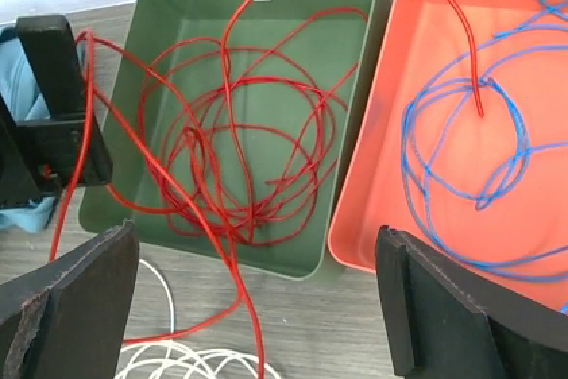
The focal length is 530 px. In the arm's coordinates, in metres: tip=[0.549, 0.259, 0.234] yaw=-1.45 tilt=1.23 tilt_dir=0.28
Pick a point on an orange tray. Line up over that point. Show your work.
Orange tray: at (507, 46)
Going straight down, the gripper lands at: (390, 307)
Gap right in the picture ≈ 0.088 m
Gap up in the picture ≈ 0.163 m
Picture right, in the arm's axes = (cos(yaw), sin(yaw)) = (cos(-1.45), sin(-1.45)) = (0.121, -0.993)
Picture up, in the arm's axes = (-sin(yaw), cos(yaw)) = (0.993, 0.121)
Move = gap right × picture right + gap up × picture up = 0.088 × (0.121, -0.993) + 0.163 × (0.993, 0.121) = (0.173, -0.068) m
Goal = tip + move = (0.549, 0.259) + (0.173, -0.068) = (0.722, 0.191) m
Distance to move = √(0.173² + (-0.068)²) = 0.186 m
Lined up to begin with (within 0.02 m)? 0.186 ≥ 0.02, so no
